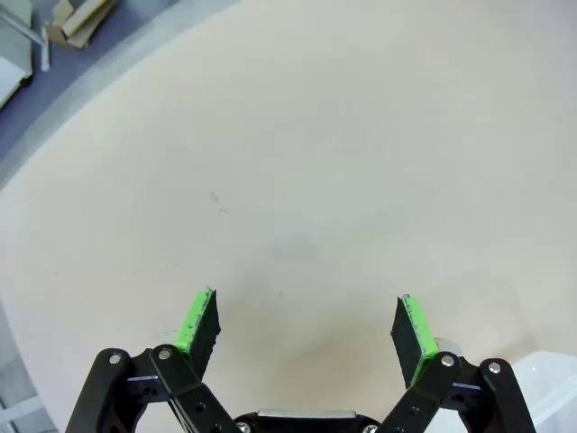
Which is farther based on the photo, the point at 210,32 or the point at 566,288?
the point at 210,32

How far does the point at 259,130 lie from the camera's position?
25.6cm

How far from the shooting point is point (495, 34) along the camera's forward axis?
235 millimetres

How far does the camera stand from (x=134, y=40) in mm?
1228

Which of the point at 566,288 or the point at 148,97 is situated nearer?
the point at 566,288

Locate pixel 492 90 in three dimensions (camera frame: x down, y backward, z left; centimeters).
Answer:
(-11.4, -23.1, -17.8)

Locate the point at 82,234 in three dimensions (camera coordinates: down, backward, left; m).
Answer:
(0.012, -0.273, 0.199)

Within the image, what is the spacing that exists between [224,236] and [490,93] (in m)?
0.26

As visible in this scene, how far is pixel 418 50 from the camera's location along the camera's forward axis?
9.62 inches

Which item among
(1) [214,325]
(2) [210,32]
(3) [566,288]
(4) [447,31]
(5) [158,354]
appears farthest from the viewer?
(2) [210,32]

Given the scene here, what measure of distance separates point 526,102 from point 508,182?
8.4cm

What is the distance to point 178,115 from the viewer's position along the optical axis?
26.9 centimetres

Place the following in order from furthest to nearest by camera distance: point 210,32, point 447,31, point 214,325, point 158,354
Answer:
point 210,32, point 447,31, point 214,325, point 158,354

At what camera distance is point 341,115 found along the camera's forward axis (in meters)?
0.25

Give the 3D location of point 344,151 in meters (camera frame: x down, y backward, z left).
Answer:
(-0.054, -0.245, -0.043)

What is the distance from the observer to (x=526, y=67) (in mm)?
228

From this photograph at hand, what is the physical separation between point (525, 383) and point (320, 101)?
299mm

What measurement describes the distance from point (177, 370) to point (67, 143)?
31.3 cm

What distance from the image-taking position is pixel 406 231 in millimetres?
232

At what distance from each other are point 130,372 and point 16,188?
0.36m

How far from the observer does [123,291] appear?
0.26m

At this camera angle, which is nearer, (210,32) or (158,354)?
(158,354)

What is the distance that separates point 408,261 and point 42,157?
387 millimetres
